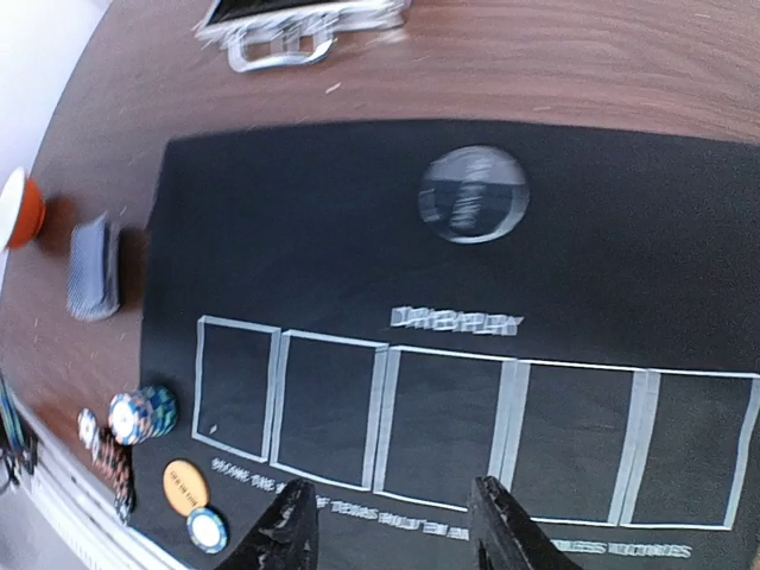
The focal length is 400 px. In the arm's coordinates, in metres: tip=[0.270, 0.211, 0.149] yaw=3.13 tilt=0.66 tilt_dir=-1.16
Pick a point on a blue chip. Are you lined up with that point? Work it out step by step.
Blue chip: at (207, 529)
Going straight down, the gripper lands at: (465, 418)
Error right in the picture ≈ -0.197 m
Error up in the picture ≈ -0.103 m
Picture right, in the arm's axes = (cos(yaw), sin(yaw)) = (cos(3.13), sin(3.13)) = (-1.000, 0.012)
Picture up, in the arm's axes = (-sin(yaw), cos(yaw)) = (-0.012, -1.000)
Move = error right * picture right + error up * picture up = -0.197 * (-1.000, 0.012) + (-0.103) * (-0.012, -1.000) = (0.198, 0.101) m
New position = tip + move = (0.270, 0.211) + (0.198, 0.101) = (0.468, 0.312) m
Distance to move = sqrt(0.198^2 + 0.101^2) = 0.222 m
Lined up (within 0.02 m)? 0.222 >= 0.02, so no
